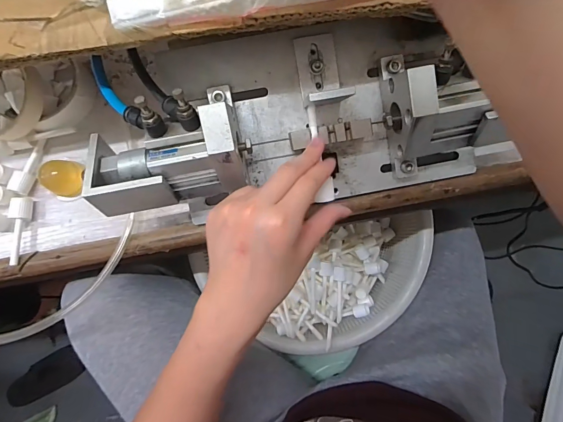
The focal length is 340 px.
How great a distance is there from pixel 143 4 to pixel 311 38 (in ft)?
0.465

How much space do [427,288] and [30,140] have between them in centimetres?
51.9

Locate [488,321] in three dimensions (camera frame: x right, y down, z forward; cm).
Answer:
(29.4, 15.5, 48.9)

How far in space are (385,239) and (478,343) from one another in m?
0.207

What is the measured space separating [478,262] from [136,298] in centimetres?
48.7

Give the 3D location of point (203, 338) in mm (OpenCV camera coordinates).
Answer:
(-55, 90, 255)

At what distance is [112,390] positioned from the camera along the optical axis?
0.397 m

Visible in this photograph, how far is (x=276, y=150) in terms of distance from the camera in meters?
0.319

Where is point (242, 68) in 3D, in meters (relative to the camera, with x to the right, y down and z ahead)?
(-0.035, -0.131, 0.307)

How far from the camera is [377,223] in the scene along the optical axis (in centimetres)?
59.4

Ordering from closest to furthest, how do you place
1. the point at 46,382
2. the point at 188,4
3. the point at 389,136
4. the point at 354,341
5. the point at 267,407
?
the point at 188,4
the point at 389,136
the point at 267,407
the point at 354,341
the point at 46,382

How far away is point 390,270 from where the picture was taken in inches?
22.65

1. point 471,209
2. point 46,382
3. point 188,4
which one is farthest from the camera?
point 46,382

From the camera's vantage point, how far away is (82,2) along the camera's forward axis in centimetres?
22.8

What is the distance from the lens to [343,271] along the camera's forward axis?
0.512 meters

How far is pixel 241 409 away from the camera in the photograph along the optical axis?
0.416m

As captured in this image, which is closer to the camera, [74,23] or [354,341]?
[74,23]

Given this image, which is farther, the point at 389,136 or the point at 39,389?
the point at 39,389

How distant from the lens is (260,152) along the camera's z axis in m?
0.322

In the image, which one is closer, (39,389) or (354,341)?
(354,341)

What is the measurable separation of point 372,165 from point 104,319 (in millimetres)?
330

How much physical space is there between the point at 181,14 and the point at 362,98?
17.2 centimetres

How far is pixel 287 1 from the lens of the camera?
0.210 m
